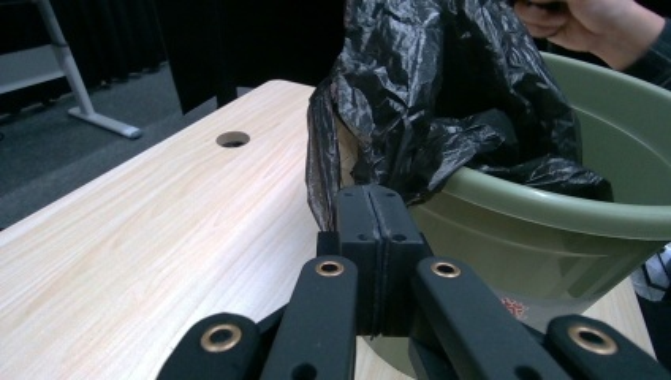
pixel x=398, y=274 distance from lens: 3.2 in.
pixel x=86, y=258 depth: 13.0 in.
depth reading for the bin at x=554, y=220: 4.5 in.
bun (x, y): Not found.
